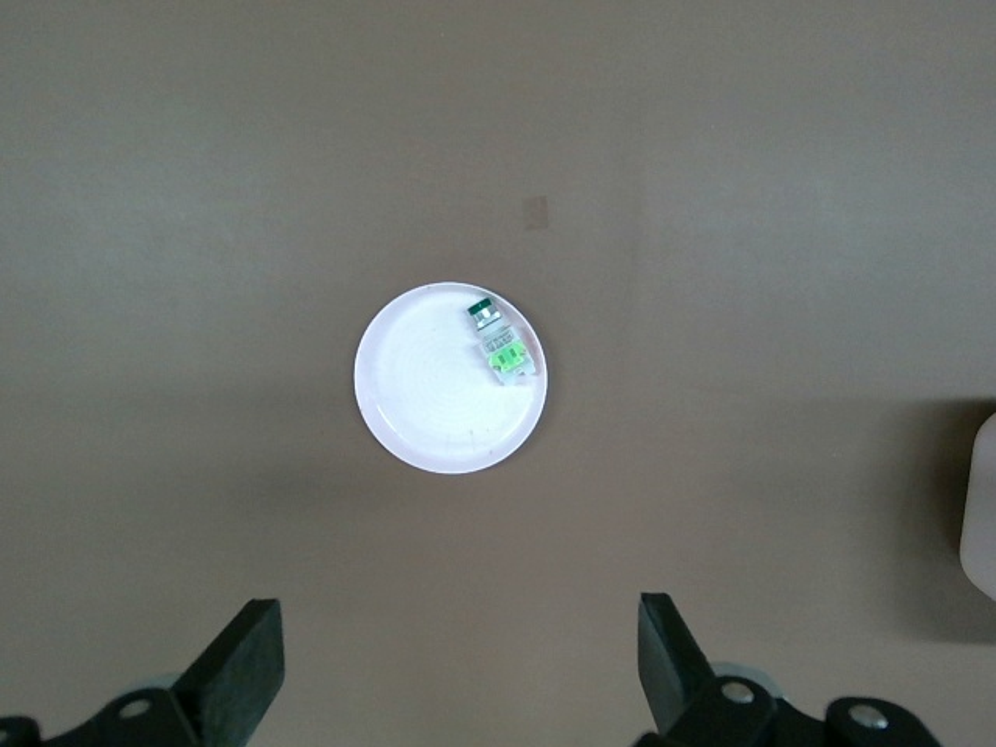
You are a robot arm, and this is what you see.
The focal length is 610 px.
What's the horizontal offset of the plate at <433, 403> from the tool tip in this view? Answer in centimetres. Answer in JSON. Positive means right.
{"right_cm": -5.9}
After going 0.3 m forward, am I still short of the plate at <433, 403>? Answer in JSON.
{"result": true}
